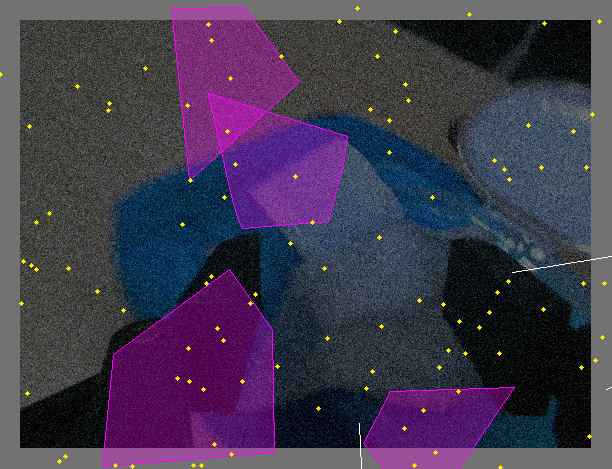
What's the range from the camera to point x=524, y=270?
0.078 m
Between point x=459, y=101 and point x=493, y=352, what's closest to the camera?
point x=493, y=352
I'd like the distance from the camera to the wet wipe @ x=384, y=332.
0.095 m
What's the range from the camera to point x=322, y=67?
0.285 m
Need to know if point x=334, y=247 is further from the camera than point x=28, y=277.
no
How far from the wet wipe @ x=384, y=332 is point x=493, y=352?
0.026 m
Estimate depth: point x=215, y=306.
0.069 m
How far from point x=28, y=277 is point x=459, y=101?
0.288 m
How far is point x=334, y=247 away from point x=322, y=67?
0.206 m
